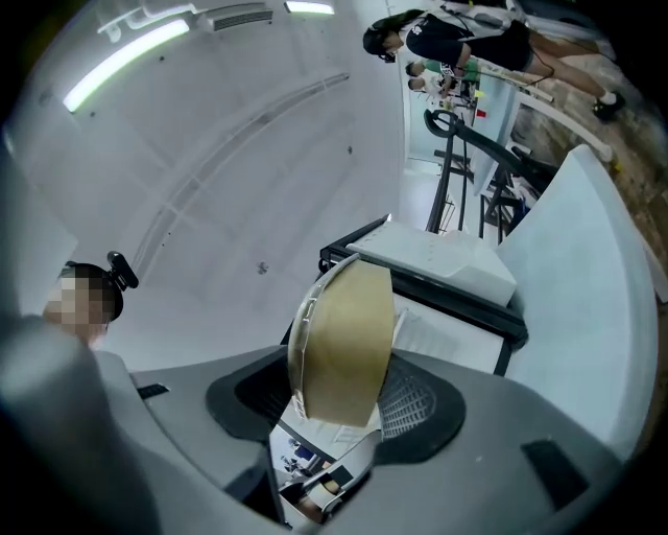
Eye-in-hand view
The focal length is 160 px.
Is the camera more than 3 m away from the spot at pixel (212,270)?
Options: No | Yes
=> No
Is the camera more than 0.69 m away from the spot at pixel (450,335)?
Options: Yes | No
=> No
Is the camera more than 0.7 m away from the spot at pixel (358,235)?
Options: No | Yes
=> No
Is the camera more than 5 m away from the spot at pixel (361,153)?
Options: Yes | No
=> No
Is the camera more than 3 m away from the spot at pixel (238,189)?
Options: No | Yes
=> No
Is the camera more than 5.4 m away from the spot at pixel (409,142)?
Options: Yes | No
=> No
